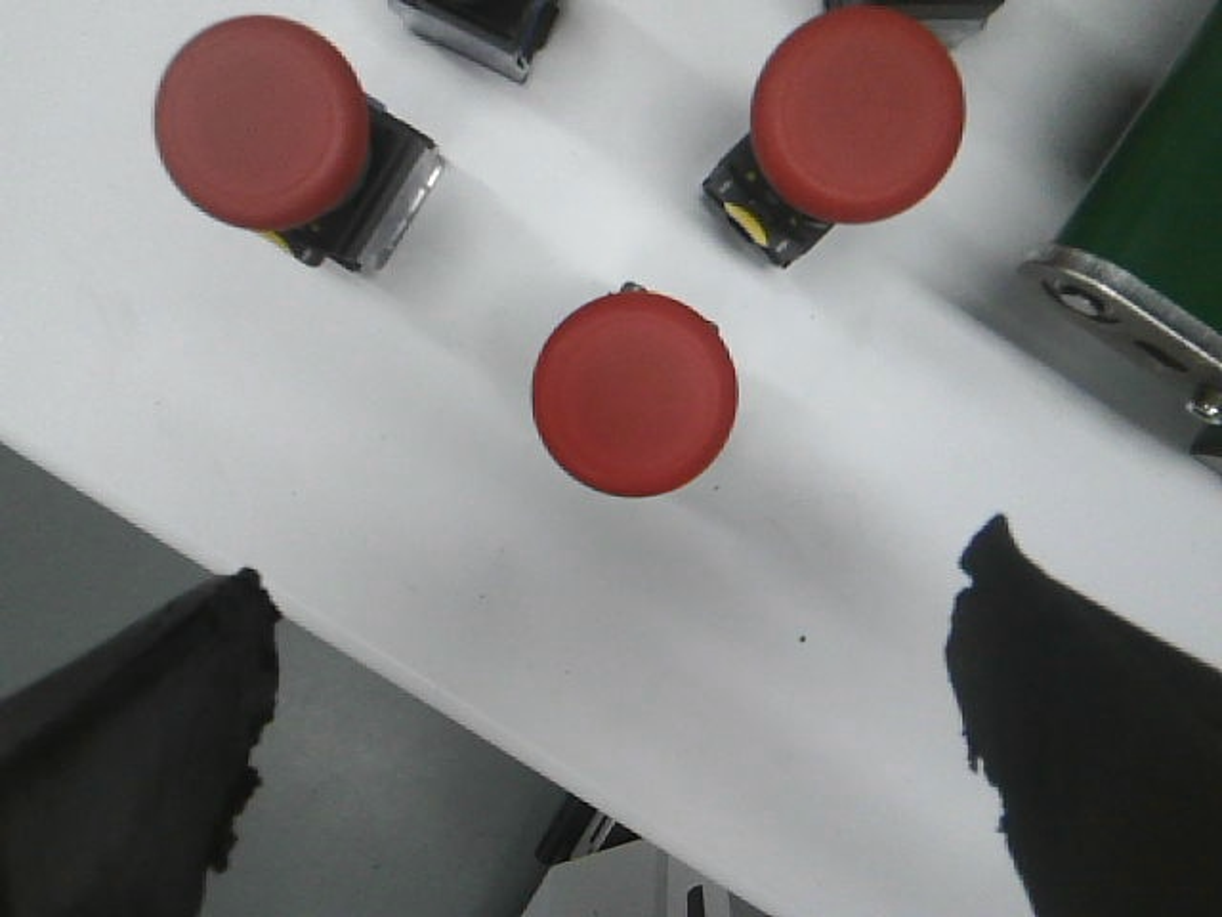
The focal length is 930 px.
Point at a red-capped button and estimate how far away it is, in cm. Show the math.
Location: (634, 373)
Endpoints: (533, 393), (736, 393)
Span in pixels = 736 - 533 = 203 px
Actual span ≈ 3.7 cm
Depth = focal length * actual span / span in pixels = 930 * 3.7 / 203 = 17.0 cm
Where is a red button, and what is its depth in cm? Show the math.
Location: (260, 119)
Endpoints: (155, 122), (367, 122)
Span in pixels = 367 - 155 = 212 px
Actual span ≈ 3.7 cm
Depth = focal length * actual span / span in pixels = 930 * 3.7 / 212 = 16.2 cm
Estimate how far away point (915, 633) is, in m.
0.25
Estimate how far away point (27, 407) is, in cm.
24.3
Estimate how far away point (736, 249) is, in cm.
24.2
